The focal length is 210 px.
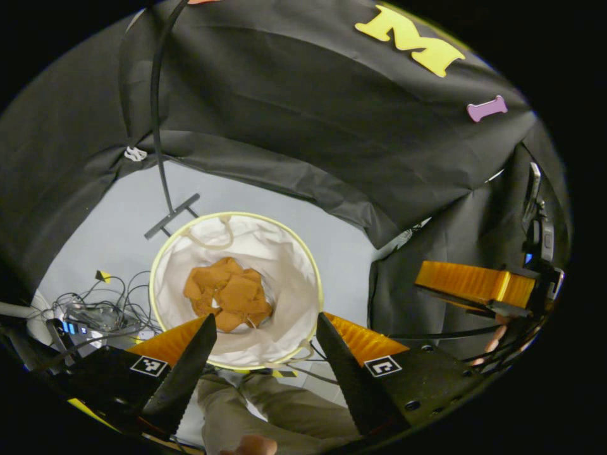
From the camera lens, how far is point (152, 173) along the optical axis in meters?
0.766

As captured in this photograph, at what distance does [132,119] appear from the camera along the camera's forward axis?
51.7 cm

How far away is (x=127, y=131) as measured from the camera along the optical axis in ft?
1.814

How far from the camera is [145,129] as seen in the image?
61.2cm

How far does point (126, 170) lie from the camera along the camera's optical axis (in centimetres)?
71.1

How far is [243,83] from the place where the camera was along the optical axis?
0.487 meters

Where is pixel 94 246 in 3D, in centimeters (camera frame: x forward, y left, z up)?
(48.6, 83.9, -8.7)

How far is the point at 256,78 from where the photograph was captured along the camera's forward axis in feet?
1.528

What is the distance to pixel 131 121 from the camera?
0.519m

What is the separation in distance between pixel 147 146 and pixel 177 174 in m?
0.242

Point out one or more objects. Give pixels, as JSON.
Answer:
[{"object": "black rack pole", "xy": [155, 114]}, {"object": "white laundry hamper", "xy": [277, 249]}, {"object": "power strip", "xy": [87, 313]}, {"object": "orange clothes", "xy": [228, 292]}]

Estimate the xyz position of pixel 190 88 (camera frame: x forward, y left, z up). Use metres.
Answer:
(0.485, 0.377, 0.591)
